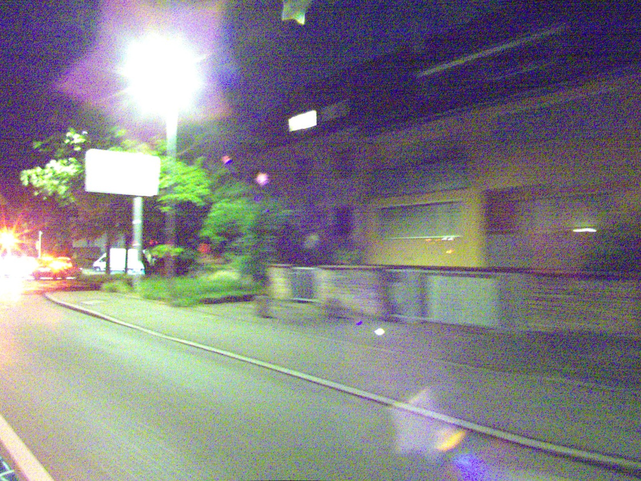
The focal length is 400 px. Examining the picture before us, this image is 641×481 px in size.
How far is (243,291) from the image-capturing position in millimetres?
12016

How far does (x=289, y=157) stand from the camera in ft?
70.8

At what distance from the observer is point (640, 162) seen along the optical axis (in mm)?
11533

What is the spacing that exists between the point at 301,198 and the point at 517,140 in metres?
8.33

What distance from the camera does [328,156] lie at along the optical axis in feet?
65.3

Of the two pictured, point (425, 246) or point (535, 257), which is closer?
point (535, 257)

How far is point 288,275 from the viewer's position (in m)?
12.2

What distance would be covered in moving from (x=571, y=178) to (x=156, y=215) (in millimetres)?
14843

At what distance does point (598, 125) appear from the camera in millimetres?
12387

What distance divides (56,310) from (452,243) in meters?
12.7

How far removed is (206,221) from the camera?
14.1 meters

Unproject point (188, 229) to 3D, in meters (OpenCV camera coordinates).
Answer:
(-5.06, -0.43, 15.02)

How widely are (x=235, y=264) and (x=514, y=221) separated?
997 centimetres

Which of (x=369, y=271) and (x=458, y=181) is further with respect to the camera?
(x=458, y=181)

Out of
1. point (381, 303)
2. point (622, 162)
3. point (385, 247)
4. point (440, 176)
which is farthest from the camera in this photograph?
point (385, 247)

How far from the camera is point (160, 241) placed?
53.6 ft

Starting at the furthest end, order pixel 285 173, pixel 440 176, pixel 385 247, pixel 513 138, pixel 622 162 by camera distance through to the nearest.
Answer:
1. pixel 285 173
2. pixel 385 247
3. pixel 440 176
4. pixel 513 138
5. pixel 622 162

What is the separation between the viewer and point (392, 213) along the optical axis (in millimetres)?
16633

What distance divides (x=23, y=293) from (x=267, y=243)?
9.74 meters

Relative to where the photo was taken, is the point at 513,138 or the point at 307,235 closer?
the point at 513,138

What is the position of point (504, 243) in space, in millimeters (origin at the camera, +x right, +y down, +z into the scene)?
(6014, 93, 13663)

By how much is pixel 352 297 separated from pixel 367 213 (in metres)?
6.97

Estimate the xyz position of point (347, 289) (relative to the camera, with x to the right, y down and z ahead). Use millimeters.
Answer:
(704, 1276, 10752)
